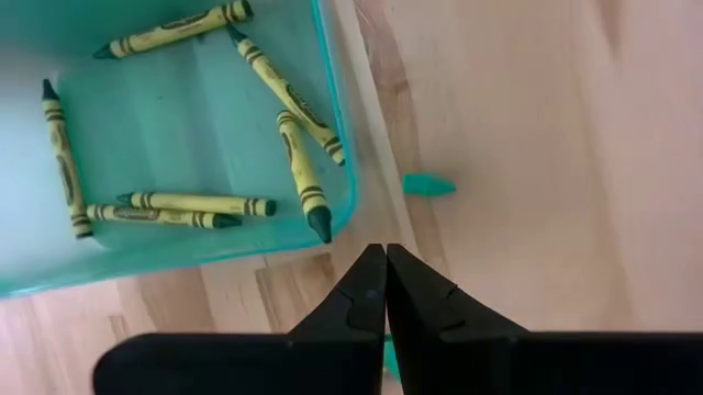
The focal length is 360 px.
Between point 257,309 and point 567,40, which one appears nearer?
point 567,40

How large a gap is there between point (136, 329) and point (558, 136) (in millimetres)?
255

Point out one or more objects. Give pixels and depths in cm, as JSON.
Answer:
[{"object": "green tray", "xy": [343, 184], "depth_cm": 18.4}]

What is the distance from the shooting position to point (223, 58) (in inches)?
7.54

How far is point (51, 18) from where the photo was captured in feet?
0.66

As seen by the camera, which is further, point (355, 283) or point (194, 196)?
point (194, 196)

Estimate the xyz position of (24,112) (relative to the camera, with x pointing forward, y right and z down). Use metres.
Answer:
(0.214, -0.200, -0.054)

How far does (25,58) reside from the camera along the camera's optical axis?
210 millimetres

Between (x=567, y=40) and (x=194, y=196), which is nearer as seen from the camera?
(x=567, y=40)

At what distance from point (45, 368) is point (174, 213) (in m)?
0.14

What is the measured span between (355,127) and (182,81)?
10.1 cm

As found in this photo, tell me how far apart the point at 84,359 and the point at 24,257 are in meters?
0.07

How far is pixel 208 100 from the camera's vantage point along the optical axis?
0.638ft

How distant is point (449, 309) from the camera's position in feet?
0.21

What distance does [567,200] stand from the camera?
168mm

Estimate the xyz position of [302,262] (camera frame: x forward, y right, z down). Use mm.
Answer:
(191, -27, 33)

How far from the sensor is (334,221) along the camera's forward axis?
7.36 inches

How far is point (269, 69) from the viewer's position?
0.18 meters
